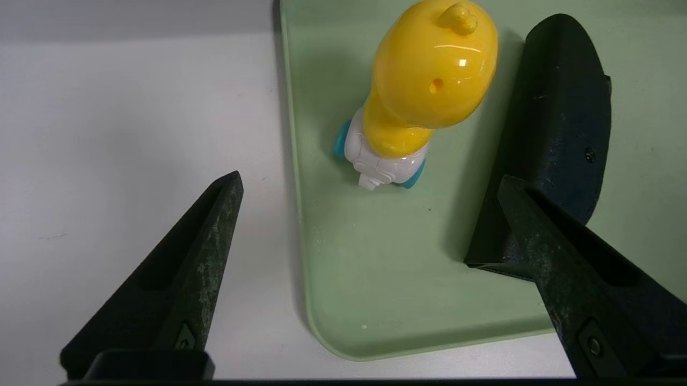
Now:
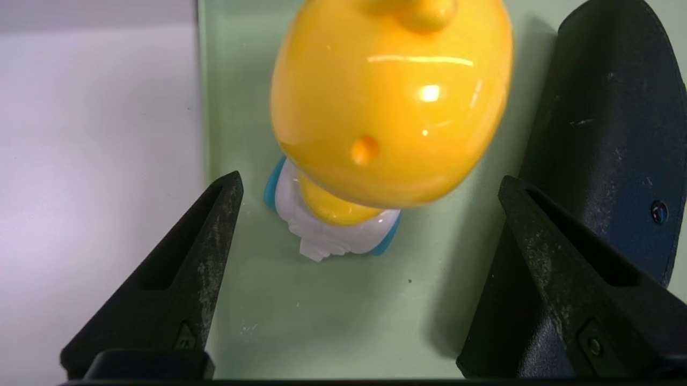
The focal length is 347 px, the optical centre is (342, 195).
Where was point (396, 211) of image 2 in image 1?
[425, 152]
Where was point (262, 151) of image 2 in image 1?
[325, 120]
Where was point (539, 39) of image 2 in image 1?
[514, 45]
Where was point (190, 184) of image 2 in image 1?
[275, 143]
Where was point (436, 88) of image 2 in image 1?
[465, 60]
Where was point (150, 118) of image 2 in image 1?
[244, 97]
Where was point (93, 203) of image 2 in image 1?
[207, 156]
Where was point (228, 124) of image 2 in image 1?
[301, 102]
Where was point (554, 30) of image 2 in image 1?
[523, 39]
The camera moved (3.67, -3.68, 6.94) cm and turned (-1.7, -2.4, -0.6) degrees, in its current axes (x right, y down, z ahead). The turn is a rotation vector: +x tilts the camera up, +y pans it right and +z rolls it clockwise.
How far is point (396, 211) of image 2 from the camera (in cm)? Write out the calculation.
Same point in image 1: (425, 152)
Lens distortion: small
Without the rotation = (425, 152) rotated by (1.7, 2.4, 0.6) degrees = (441, 142)
Disparity in y = 142 - 211 = -69 px
Pixels from centre = 142 - 195 = -53 px
Depth = (focal length * move down - pixels from centre * move ahead) / disparity = (347 * (-3.68) - (-53) * 6.94) / (-69) = (-1276.96 - (-367.82)) / (-69) = -909.14 / (-69) = 13.2 cm
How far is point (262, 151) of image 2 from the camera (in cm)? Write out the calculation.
Same point in image 1: (325, 120)
Lens distortion: small
Without the rotation = (325, 120) rotated by (1.7, 2.4, 0.6) degrees = (340, 109)
Disparity in x = 340 - 262 = 78 px
Pixels from centre = 340 - 342 = -2 px
Depth = (focal length * move right - pixels from centre * move ahead) / disparity = (347 * 3.67 - (-2) * 6.94) / 78 = (1273.49 - (-13.88)) / 78 = 1287.37 / 78 = 16.5 cm
